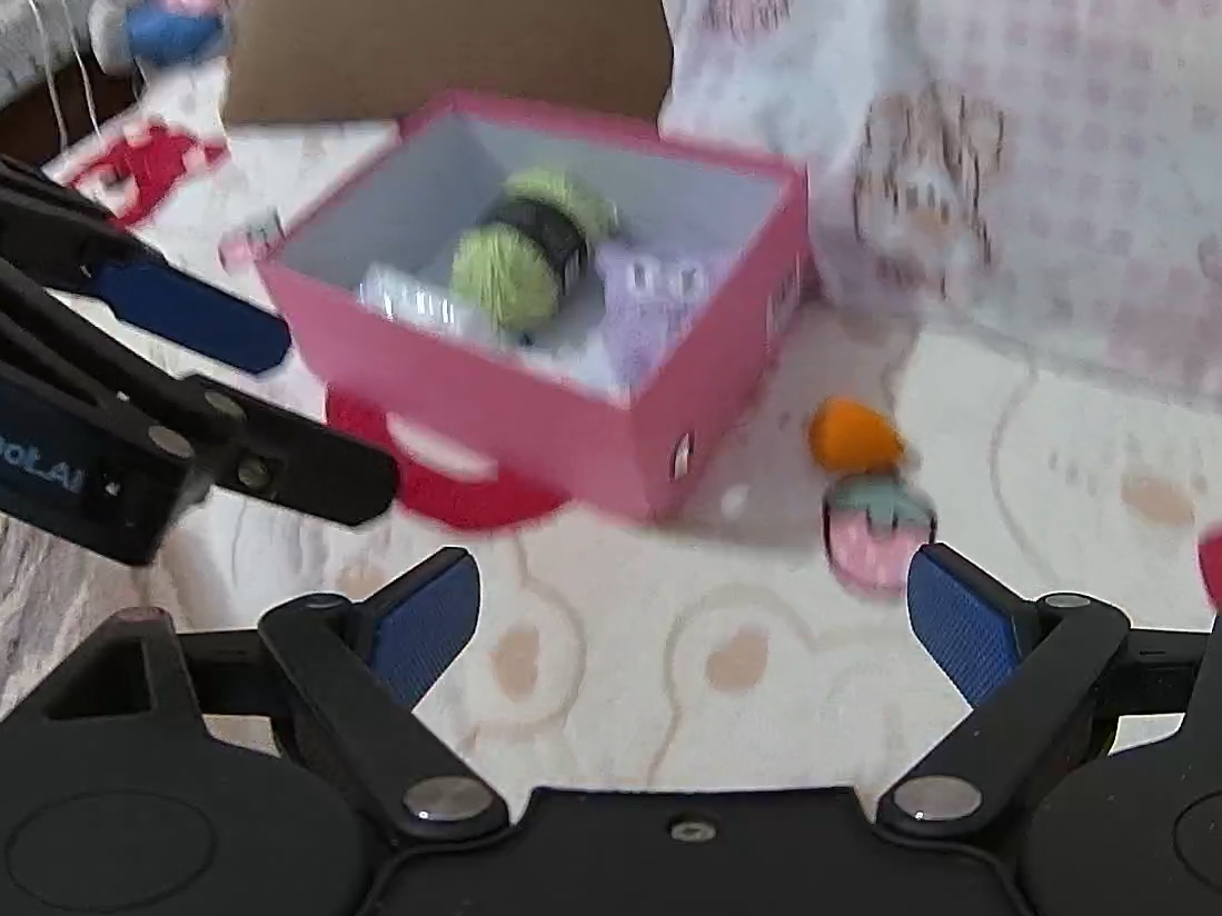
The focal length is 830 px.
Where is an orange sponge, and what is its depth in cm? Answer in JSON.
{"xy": [851, 437], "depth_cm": 43.7}
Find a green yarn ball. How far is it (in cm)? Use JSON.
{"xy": [505, 271], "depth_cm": 50.9}
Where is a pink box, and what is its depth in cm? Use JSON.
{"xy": [628, 457], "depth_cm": 38.9}
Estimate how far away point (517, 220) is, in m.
0.525
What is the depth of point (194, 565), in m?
0.416
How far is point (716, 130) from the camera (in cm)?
53.5
